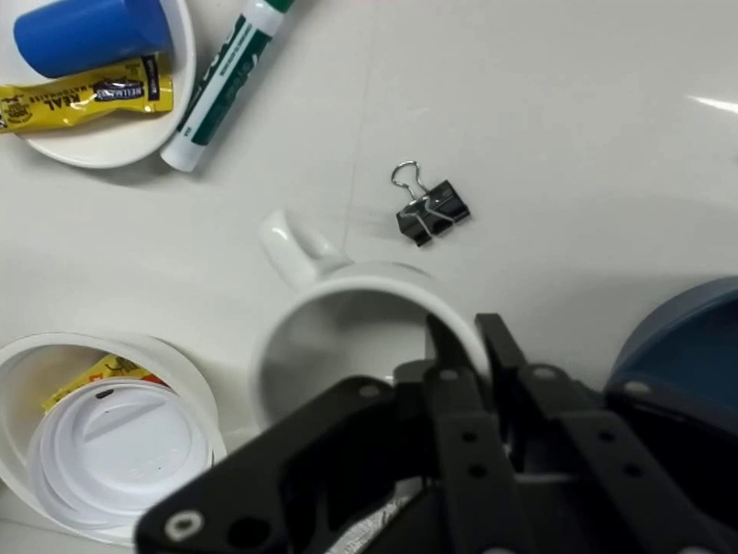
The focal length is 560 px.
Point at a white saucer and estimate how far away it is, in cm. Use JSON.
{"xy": [114, 141], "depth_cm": 29.2}
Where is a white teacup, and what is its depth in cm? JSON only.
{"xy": [350, 332], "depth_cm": 18.5}
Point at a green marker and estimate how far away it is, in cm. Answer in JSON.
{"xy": [257, 24], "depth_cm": 25.7}
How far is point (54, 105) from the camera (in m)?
0.278
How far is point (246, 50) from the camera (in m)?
0.261
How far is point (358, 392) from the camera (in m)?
0.118
